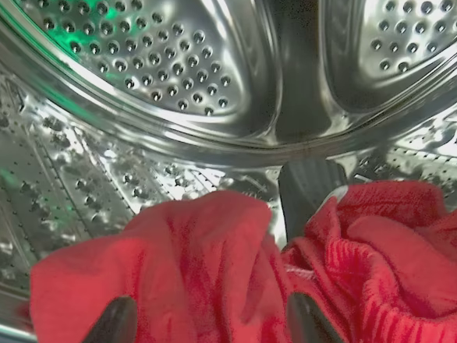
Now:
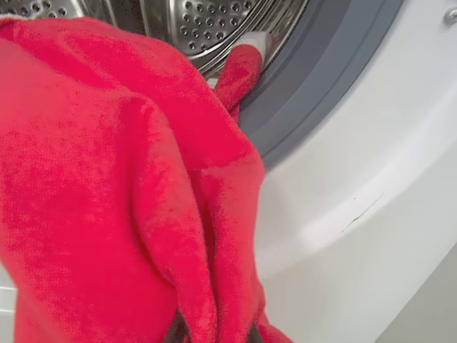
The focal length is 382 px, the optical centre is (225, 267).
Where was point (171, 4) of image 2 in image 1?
[365, 8]
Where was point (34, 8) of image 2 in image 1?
[158, 36]
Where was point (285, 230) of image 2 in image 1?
out of view
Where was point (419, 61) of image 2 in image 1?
out of view
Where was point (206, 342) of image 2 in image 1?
moved
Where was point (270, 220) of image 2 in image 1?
out of view
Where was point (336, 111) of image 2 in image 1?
out of view
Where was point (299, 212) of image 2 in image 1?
out of view
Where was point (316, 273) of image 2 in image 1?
out of view
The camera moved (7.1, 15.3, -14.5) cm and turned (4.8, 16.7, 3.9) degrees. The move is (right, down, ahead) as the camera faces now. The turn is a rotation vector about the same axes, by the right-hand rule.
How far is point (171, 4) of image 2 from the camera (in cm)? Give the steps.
In image 1: (365, 8)
Lens distortion: too large to triangulate
Depth: about 46.6 cm
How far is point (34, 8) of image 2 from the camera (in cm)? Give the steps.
In image 1: (158, 36)
Lens distortion: too large to triangulate
Depth: about 45.8 cm
